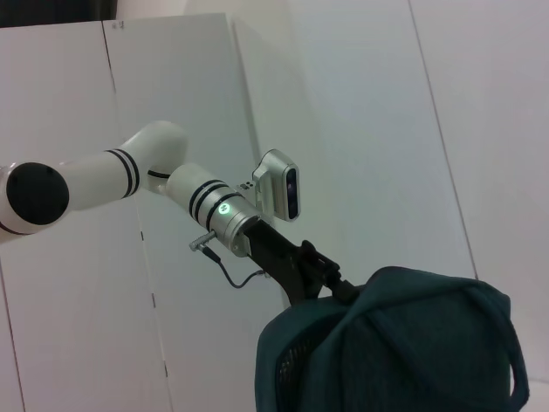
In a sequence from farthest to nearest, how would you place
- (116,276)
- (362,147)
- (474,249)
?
(116,276)
(362,147)
(474,249)

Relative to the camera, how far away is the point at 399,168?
83.2cm

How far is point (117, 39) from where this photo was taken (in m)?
1.307

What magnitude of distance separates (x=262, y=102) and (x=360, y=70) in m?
0.408

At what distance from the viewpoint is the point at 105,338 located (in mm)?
1235

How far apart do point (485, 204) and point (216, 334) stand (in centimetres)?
79.5

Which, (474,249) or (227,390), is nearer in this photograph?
(474,249)

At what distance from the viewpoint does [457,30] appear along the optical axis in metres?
0.670

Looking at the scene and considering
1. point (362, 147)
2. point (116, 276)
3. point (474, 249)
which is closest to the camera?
point (474, 249)

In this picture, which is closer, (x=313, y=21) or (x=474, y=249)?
(x=474, y=249)

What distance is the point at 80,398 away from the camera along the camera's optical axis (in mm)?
1213

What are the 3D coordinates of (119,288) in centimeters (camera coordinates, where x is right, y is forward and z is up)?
(-36.4, 125.1, -19.4)

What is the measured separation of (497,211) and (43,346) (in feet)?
3.315

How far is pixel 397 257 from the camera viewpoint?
882 millimetres

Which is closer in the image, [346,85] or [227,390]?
[346,85]

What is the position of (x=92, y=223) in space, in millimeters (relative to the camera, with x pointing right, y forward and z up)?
(-425, 1250, -42)

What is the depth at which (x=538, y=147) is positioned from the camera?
606 millimetres

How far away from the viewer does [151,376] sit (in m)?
1.250

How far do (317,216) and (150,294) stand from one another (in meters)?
0.458

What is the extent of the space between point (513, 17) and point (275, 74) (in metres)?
0.618

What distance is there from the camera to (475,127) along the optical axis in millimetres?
680

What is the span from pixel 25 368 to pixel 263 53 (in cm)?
87.8

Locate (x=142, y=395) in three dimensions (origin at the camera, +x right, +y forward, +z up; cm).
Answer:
(-30.6, 124.2, -44.2)
